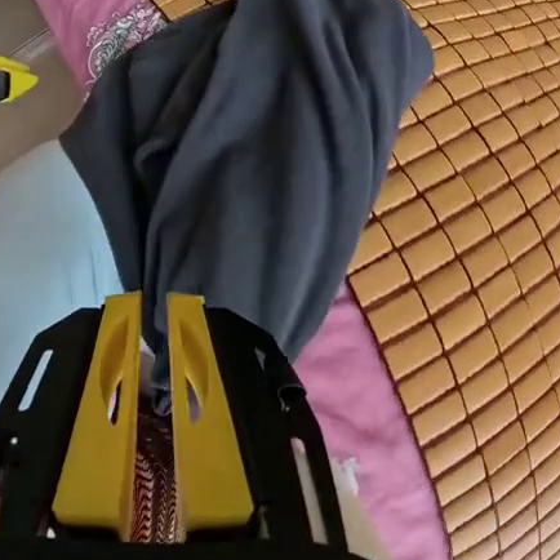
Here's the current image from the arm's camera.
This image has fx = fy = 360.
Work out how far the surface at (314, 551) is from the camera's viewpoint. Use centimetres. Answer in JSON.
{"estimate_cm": 4.9}

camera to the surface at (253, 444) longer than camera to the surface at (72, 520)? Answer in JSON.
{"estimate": true}

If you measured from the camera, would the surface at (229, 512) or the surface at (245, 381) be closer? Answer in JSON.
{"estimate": "surface at (229, 512)"}

